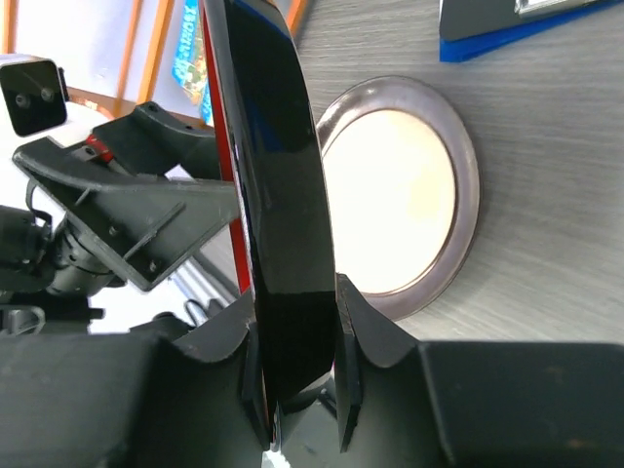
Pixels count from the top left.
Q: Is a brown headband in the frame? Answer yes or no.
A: No
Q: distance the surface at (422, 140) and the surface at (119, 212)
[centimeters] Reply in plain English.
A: The segment joining the surface at (422, 140) and the surface at (119, 212) has a length of 24.3 cm.
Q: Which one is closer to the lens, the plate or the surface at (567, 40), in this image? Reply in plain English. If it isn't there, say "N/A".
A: Depth-wise, of the plate and the surface at (567, 40), the nearer is the plate.
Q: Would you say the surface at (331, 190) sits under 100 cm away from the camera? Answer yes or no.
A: Yes
